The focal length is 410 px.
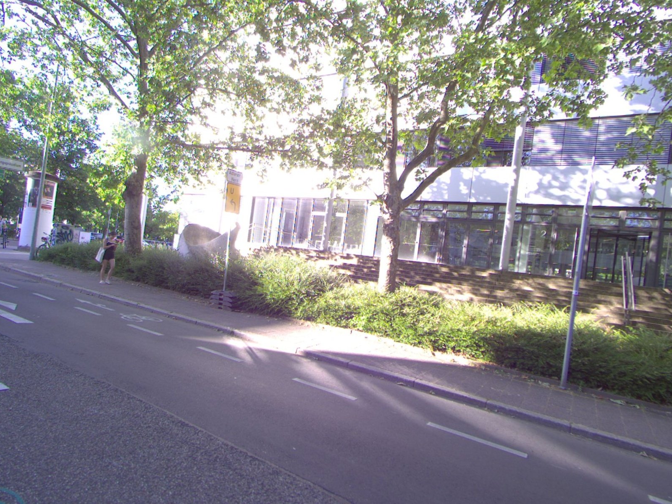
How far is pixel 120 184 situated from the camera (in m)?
14.2

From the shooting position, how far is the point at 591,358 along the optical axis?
7.16 m

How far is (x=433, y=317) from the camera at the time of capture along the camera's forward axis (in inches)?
355

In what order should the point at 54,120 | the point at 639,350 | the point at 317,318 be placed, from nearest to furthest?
the point at 639,350
the point at 317,318
the point at 54,120

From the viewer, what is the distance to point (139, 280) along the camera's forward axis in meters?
13.5

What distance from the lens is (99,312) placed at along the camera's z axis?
8406mm

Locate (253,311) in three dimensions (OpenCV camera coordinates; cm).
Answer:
(-214, 148, 1060)

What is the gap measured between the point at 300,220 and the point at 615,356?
2541 cm

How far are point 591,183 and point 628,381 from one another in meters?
3.05

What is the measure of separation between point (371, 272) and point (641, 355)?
10.8m

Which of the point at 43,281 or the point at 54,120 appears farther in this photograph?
the point at 54,120

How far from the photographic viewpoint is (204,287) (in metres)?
11.5

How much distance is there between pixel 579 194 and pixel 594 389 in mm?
14088

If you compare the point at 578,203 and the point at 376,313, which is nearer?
the point at 376,313

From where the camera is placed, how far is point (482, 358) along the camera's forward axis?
25.9ft

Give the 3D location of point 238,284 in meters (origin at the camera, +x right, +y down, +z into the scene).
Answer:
(-2.60, 0.85, 10.92)

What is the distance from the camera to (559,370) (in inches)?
284

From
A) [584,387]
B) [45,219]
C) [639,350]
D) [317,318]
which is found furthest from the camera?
[45,219]

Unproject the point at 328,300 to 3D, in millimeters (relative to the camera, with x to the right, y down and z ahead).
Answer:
(-194, 1110, 9782)

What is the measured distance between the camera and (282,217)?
2762 centimetres

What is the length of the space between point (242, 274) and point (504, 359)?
6753mm

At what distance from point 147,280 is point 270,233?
49.4 feet
